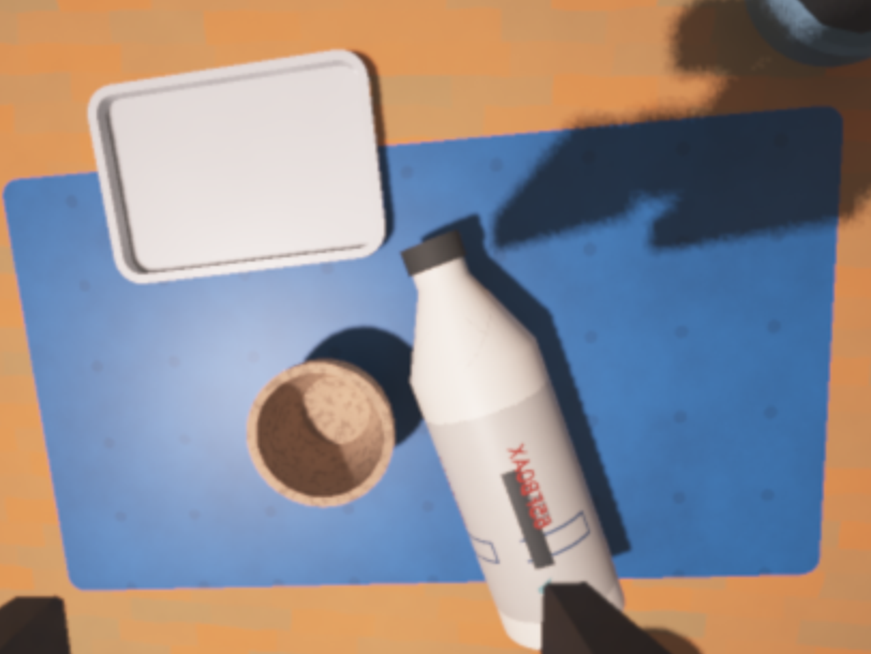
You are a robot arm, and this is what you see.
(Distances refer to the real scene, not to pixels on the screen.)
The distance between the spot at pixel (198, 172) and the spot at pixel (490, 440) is 207 mm.
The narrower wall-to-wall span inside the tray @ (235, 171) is 92 mm.
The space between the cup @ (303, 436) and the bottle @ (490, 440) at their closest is 14 mm.
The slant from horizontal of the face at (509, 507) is 13°.
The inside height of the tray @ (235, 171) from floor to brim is 10 mm.
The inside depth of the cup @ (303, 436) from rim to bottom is 49 mm.
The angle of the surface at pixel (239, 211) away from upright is 90°.
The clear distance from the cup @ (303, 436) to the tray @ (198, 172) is 51 mm.
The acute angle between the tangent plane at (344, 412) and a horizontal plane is 0°.
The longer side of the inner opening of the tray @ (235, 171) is 137 mm.
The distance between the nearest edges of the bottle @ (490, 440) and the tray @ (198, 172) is 16 mm.
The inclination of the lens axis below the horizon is 83°.
